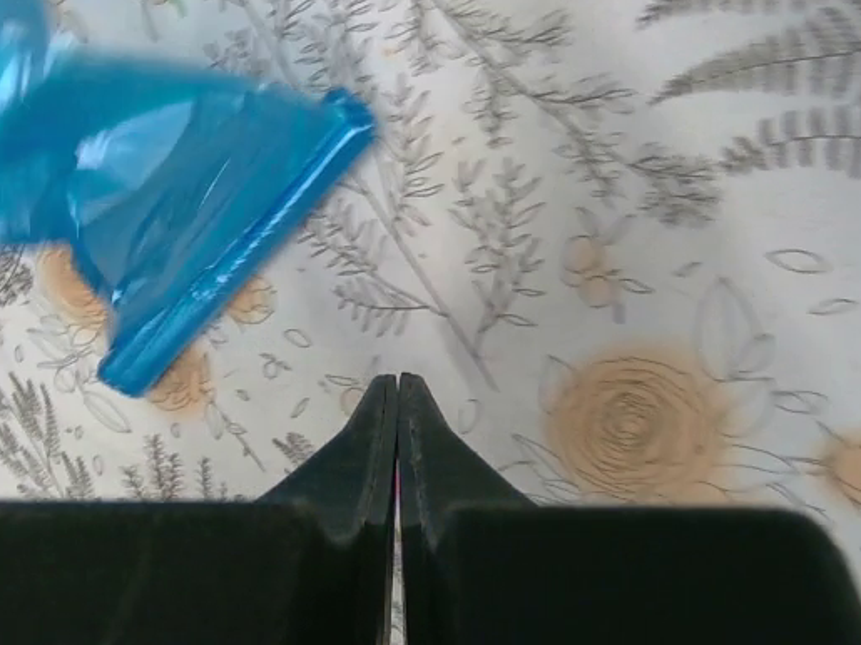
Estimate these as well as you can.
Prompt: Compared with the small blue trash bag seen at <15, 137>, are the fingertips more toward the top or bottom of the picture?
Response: bottom

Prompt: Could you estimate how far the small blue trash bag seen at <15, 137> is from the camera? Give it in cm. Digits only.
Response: 19.4

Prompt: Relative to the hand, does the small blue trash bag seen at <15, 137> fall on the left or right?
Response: left

